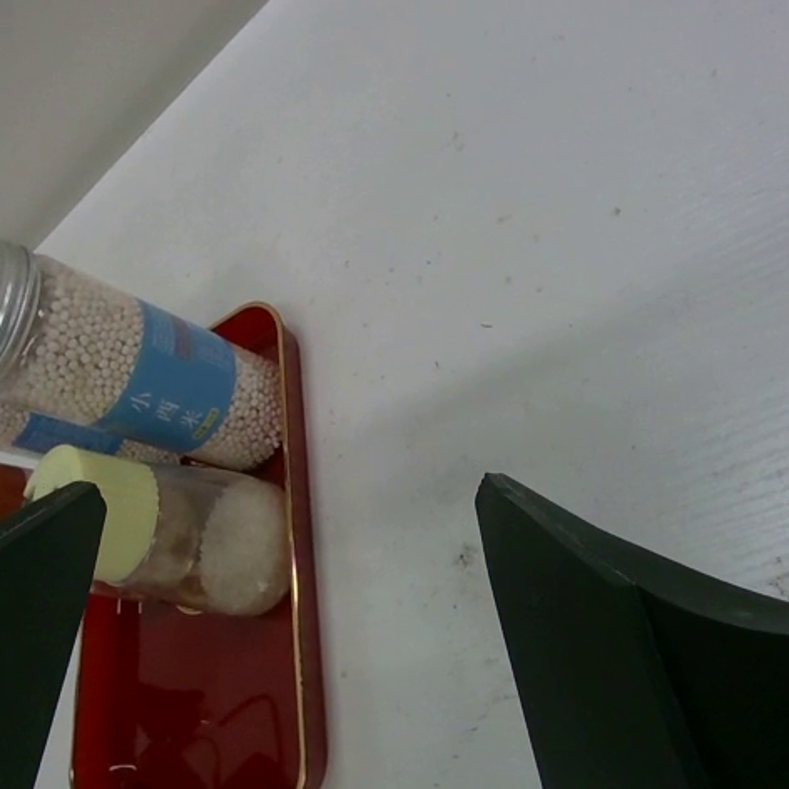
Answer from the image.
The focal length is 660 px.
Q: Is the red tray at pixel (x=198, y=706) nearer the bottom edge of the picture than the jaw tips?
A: Yes.
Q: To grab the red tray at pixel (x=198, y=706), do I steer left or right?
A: Left, as far as I can tell.
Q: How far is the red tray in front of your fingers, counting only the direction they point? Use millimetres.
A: The red tray: 11mm.
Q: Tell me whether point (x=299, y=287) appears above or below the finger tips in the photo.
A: In the photo, point (x=299, y=287) is above the finger tips.
